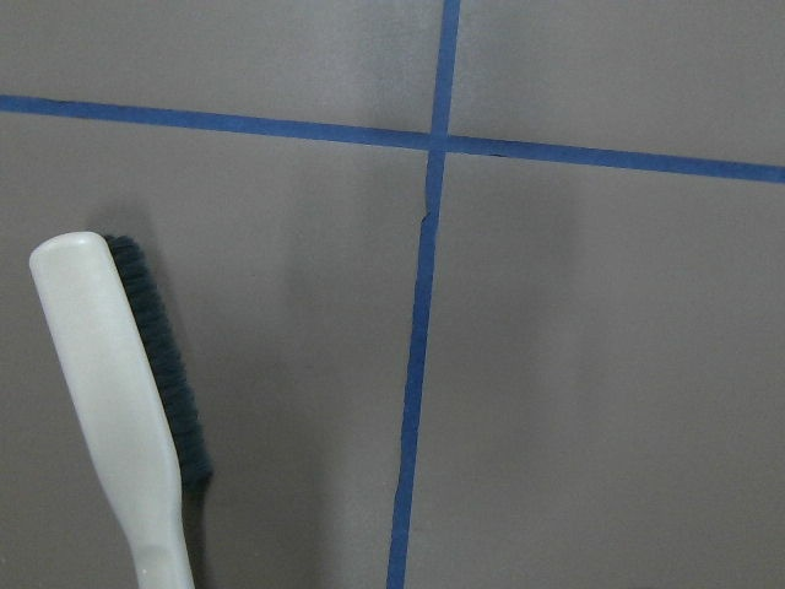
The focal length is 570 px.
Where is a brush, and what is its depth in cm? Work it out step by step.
Location: (131, 398)
Opposite edges: (80, 427), (190, 390)
Size in pixels = √((190 − 80)² + (427 − 390)²) = 116 px
Real size ≈ 6.1 cm
Distance = focal length × real size / size in pixels = 570 × 6.1 / 116 = 30.0 cm
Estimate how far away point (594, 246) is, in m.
0.34
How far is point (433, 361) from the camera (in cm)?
33.4
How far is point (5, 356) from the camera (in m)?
0.33
